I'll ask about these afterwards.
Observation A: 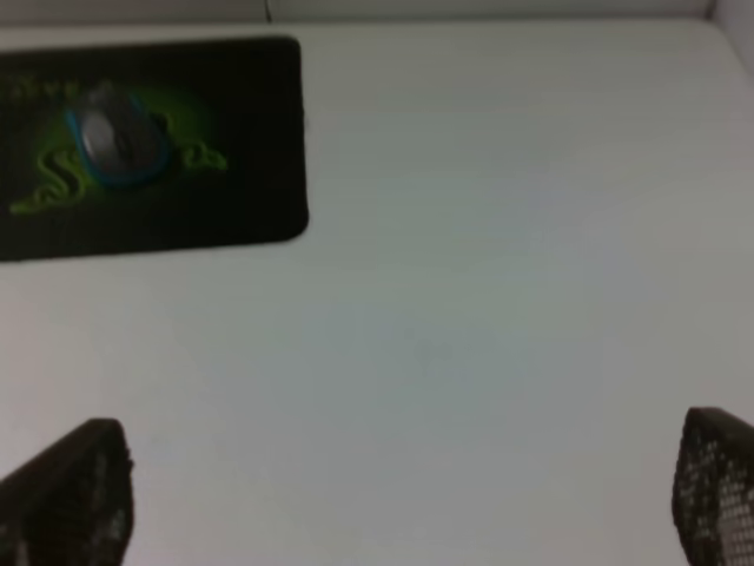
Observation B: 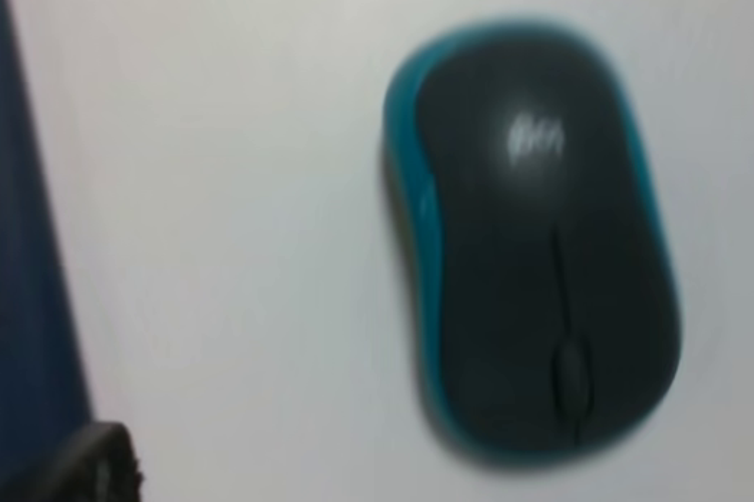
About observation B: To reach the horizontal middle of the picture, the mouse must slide left.
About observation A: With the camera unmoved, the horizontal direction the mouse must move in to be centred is right.
